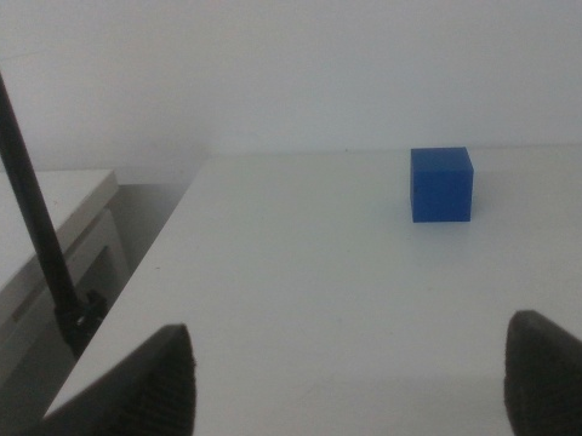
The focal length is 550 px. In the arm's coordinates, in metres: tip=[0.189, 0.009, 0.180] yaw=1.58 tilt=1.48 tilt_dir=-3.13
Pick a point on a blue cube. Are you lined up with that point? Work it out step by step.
Blue cube: at (441, 167)
Where the gripper would land if lowered straight down: below the image
Gap right in the image ≈ 0.079 m
Gap up in the image ≈ 0.331 m
Image right, in the arm's axes = (cos(yaw), sin(yaw)) = (cos(1.58), sin(1.58)) = (-0.009, 1.000)
Image up, in the arm's axes = (-sin(yaw), cos(yaw)) = (-1.000, -0.009)
Move = gap right × image right + gap up × image up = 0.079 × (-0.009, 1.000) + 0.331 × (-1.000, -0.009) = (-0.332, 0.076) m
Target = tip + move = (0.189, 0.009) + (-0.332, 0.076) = (-0.143, 0.085) m
Length of the move = √((-0.332)² + 0.076²) = 0.341 m
Lined up (within 0.02 m)? 0.341 ≥ 0.02, so no
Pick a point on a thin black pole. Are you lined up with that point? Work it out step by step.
Thin black pole: at (60, 291)
Where the gripper would land if lowered straight down: below the image
Gap right in the image ≈ -0.242 m
Gap up in the image ≈ 0.291 m
Image right, in the arm's axes = (cos(yaw), sin(yaw)) = (cos(1.58), sin(1.58)) = (-0.009, 1.000)
Image up, in the arm's axes = (-sin(yaw), cos(yaw)) = (-1.000, -0.009)
Move = gap right × image right + gap up × image up = -0.242 × (-0.009, 1.000) + 0.291 × (-1.000, -0.009) = (-0.289, -0.245) m
Target = tip + move = (0.189, 0.009) + (-0.289, -0.245) = (-0.100, -0.236) m
Length of the move = √((-0.289)² + (-0.245)²) = 0.379 m
Lined up (within 0.02 m)? 0.379 ≥ 0.02, so no
